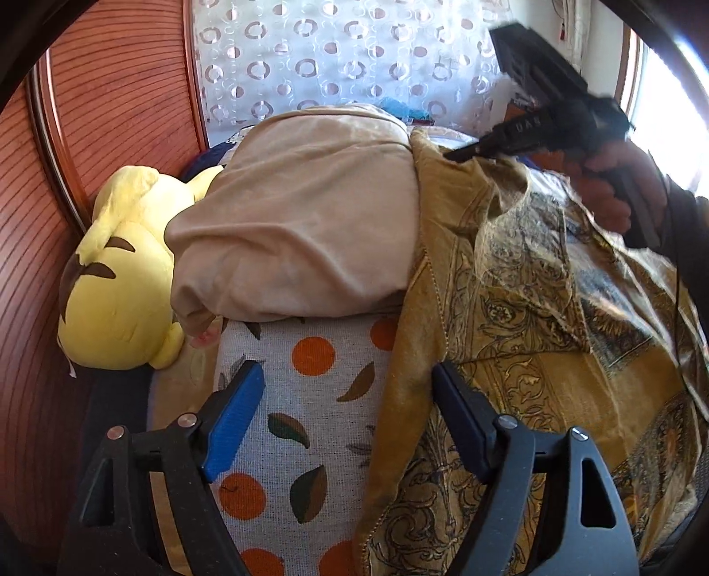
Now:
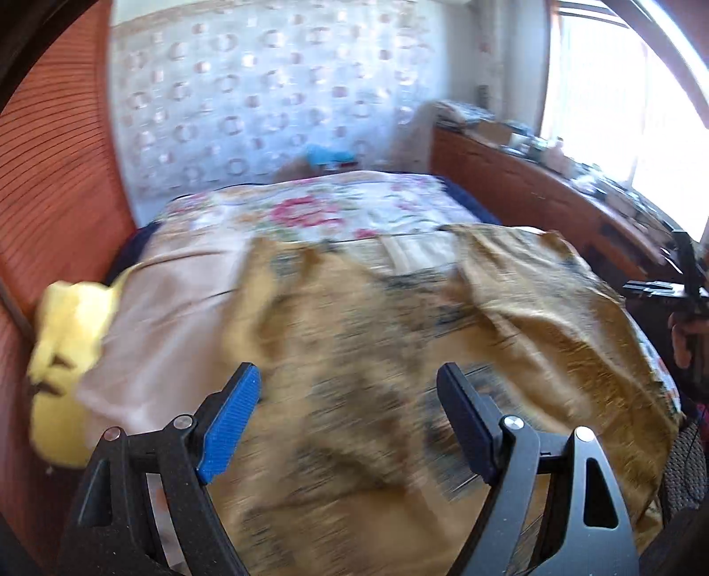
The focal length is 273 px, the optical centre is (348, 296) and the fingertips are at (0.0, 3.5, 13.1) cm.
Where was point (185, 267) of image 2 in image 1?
[341, 119]
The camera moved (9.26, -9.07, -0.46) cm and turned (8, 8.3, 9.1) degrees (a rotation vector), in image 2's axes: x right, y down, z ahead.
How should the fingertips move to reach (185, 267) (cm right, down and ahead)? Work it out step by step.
In image 1: (341, 119)
Lens distortion: too large to triangulate
Depth ≈ 21.6 cm
Right of the camera ≈ -14.9 cm
Down from the camera ≈ -2.7 cm
Offset = (right, down, depth) - fingertips = (-14.9, -2.7, 21.6) - (0.0, 3.5, 13.1) = (-14.9, -6.2, 8.5) cm
Between the fingers? no
